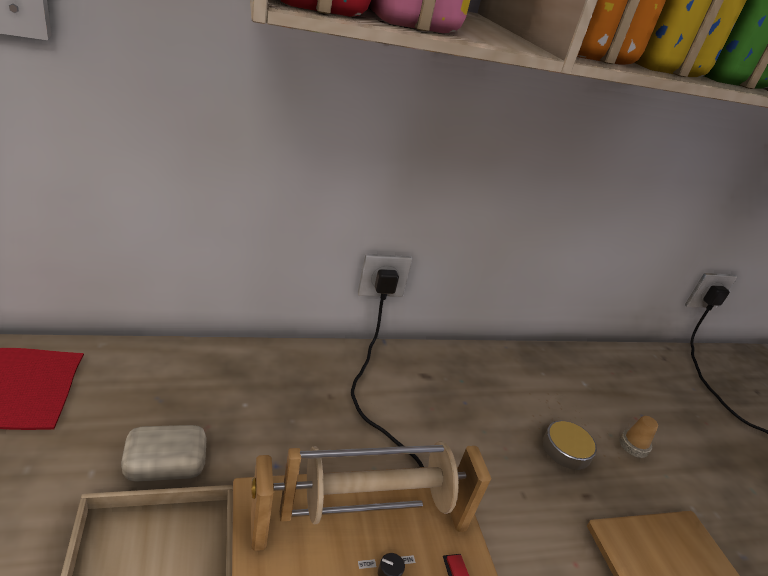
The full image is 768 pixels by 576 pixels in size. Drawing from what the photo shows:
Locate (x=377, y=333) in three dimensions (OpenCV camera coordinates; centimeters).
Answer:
(-1.2, 8.3, 101.2)

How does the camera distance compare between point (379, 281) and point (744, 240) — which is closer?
point (379, 281)

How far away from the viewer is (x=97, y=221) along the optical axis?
81.0 centimetres

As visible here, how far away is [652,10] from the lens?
55.3 cm

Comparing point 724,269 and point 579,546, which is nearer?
point 579,546

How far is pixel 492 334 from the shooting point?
111.7cm

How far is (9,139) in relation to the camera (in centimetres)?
72.1

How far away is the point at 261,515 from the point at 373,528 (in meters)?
0.153

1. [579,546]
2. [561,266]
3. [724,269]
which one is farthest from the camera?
[724,269]

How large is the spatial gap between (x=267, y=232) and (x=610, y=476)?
0.660 m

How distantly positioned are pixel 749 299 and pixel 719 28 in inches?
33.09

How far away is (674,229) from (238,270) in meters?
0.811

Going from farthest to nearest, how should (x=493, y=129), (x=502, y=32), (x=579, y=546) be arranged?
(x=493, y=129) → (x=579, y=546) → (x=502, y=32)

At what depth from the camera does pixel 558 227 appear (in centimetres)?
99.3

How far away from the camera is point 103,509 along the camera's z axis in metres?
0.657

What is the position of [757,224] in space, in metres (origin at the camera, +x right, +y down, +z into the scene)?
(0.738, -0.125, 1.091)

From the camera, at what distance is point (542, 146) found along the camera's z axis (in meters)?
0.890

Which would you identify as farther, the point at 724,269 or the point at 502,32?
the point at 724,269

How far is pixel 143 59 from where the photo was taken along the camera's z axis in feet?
2.295

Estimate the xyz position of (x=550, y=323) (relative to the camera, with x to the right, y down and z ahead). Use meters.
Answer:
(0.342, 0.073, 1.133)

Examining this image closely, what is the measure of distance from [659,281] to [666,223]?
0.142 meters

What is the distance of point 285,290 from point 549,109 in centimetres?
51.8

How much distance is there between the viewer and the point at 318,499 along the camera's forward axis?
22.21 inches
